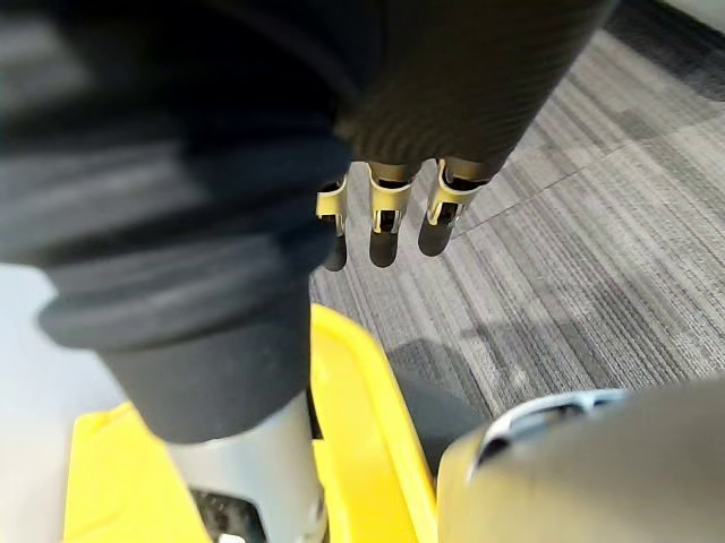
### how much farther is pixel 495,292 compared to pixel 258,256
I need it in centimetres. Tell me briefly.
50.8 cm farther.

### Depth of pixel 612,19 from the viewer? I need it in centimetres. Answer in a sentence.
The camera is 59.8 cm from pixel 612,19.

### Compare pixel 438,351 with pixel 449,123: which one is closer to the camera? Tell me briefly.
Going with pixel 449,123.

